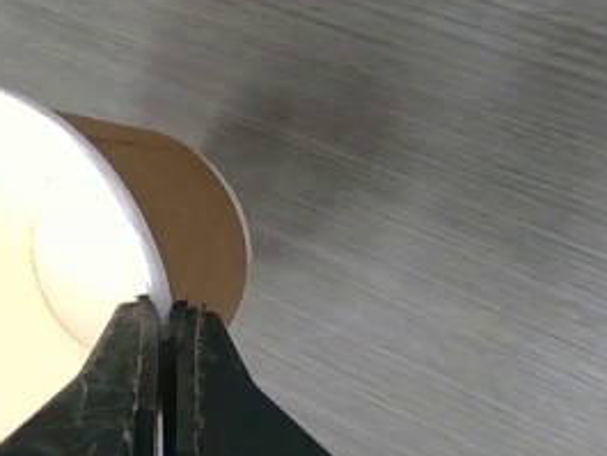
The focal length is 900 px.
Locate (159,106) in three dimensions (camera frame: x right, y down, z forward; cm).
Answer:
(-4.5, -3.8, 27.8)

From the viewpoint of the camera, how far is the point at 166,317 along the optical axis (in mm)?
138

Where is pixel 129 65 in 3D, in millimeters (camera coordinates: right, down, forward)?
(-55, -51, 278)

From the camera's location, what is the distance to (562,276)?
0.817 feet

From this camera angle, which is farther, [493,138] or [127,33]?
[127,33]

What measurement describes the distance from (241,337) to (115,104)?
8.5 cm

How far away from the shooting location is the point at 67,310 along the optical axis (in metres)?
0.211

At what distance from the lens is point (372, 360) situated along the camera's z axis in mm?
272

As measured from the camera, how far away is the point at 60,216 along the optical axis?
0.667ft

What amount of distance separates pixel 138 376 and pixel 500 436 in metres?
0.178

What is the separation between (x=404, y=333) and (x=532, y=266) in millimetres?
41

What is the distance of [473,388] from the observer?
0.264 metres

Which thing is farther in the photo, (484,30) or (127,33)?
(127,33)

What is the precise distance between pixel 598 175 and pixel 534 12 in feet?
0.147

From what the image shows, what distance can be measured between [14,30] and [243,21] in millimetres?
82

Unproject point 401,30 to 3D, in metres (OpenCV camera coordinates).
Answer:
(0.026, -0.054, 0.249)

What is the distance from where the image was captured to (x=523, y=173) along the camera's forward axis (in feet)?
0.810

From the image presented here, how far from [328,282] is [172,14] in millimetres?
94

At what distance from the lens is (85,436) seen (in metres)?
0.088

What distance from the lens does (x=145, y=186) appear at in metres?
0.160
